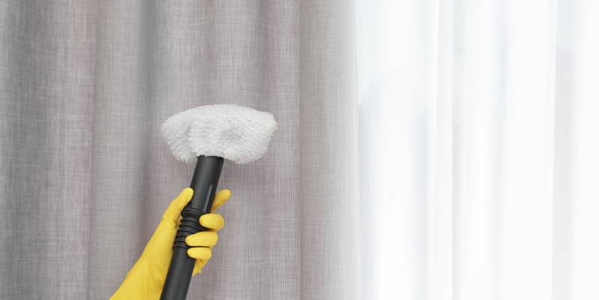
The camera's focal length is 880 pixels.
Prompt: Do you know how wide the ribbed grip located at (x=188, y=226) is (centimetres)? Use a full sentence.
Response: The ribbed grip located at (x=188, y=226) is approximately 3.6 cm in width.

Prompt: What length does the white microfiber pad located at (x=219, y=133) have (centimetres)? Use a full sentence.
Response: From one end to the other, the white microfiber pad located at (x=219, y=133) is roughly 15.1 cm.

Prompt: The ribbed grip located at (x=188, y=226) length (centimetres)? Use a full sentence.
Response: The overall length of the ribbed grip located at (x=188, y=226) works out to 5.5 cm.

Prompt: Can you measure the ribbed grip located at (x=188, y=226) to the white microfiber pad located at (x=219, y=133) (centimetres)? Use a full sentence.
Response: Measured point to point, the ribbed grip located at (x=188, y=226) and the white microfiber pad located at (x=219, y=133) are 13.1 cm apart.

